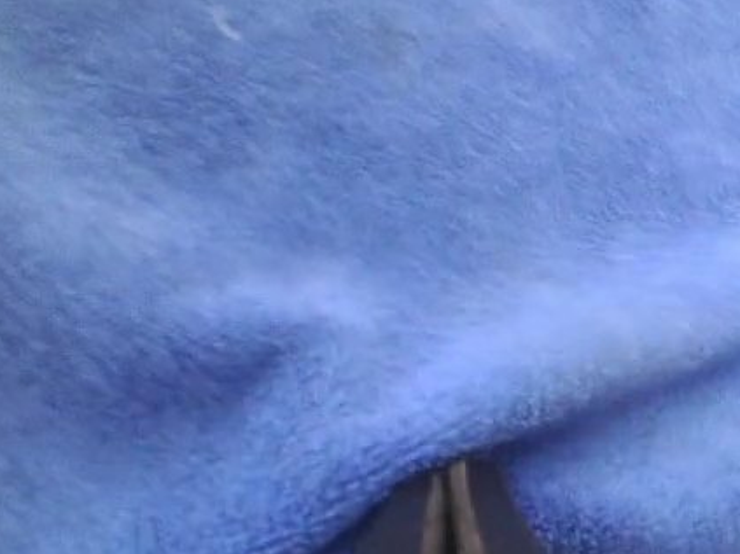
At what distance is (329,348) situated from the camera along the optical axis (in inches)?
4.26

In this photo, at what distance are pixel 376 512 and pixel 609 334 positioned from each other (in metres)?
0.039

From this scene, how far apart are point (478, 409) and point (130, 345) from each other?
1.67 inches

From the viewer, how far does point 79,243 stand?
0.101m

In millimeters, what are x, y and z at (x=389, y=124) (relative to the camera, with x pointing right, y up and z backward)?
(3, 20, -114)

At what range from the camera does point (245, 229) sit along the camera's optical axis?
0.354 ft

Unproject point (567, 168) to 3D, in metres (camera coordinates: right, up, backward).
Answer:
(0.028, 0.016, -0.122)

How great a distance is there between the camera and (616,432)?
0.119m

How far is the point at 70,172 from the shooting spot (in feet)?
0.336

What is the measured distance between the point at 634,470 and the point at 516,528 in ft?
0.103

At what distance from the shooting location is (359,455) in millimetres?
105

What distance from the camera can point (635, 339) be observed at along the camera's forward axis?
0.378ft

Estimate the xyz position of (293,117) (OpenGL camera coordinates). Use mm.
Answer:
(-10, 20, -110)

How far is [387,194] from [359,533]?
1.71 inches

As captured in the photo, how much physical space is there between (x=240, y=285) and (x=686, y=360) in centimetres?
6.3

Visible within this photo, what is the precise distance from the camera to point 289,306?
0.350 feet

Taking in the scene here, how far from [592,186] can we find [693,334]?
0.084ft

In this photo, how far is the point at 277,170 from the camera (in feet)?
0.359
